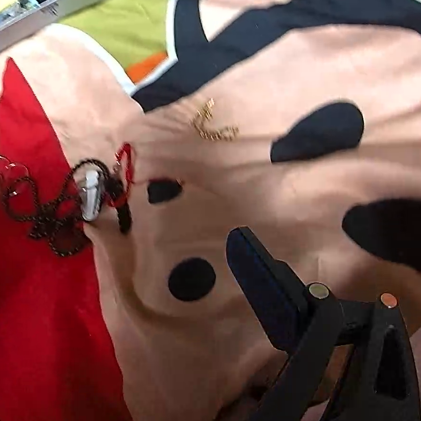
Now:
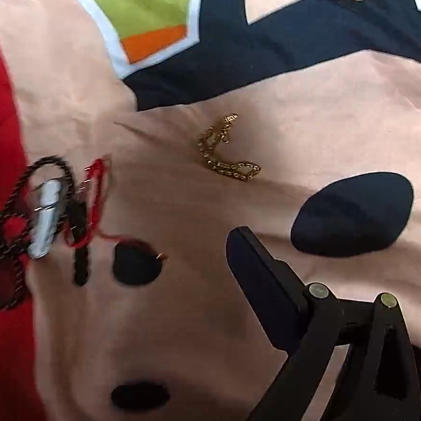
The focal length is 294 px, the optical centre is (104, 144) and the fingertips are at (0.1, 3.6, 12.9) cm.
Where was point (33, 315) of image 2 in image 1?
[94, 253]
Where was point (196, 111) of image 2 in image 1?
[184, 103]
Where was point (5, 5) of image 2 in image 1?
[33, 61]
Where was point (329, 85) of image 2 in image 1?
[272, 62]
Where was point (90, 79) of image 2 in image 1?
[107, 101]
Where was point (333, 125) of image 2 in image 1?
[282, 85]
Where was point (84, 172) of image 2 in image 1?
[115, 159]
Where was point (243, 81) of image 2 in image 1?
[212, 76]
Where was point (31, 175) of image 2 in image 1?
[74, 174]
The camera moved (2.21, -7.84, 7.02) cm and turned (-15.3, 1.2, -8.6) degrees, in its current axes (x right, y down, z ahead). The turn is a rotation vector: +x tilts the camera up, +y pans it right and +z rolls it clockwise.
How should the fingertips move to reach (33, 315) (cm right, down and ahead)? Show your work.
Same point in image 1: (94, 253)
Lens distortion: too large to triangulate
Depth ≈ 15.2 cm
Right of the camera ≈ -4.3 cm
Down from the camera ≈ 10.3 cm
From the fingertips = (right, down, depth) - fingertips = (-4.3, 10.3, 15.2) - (0.1, 3.6, 12.9) = (-4.4, 6.7, 2.3) cm
Would closing now pinch that exact spot? no
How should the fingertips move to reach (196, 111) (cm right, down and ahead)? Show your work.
Same point in image 1: (184, 103)
Lens distortion: small
With the camera's turn undone = (184, 103) rotated by (15.3, -1.2, 8.6) degrees = (195, 32)
Shift in y = 32 - 111 = -79 px
Pixels from centre = 32 - 144 = -112 px
Depth = (focal length × move down - pixels from centre × move ahead) / shift = (294 × (-7.84) - (-112) × 7.02) / (-79) = (-2304.96 - (-786.24)) / (-79) = -1518.72 / (-79) = 19.2 cm
Right of the camera ≈ 6.2 cm
Down from the camera ≈ -2.2 cm
From the fingertips = (right, down, depth) - fingertips = (6.2, -2.2, 19.2) - (0.1, 3.6, 12.9) = (6.1, -5.8, 6.3) cm
Would closing now pinch that exact spot? no
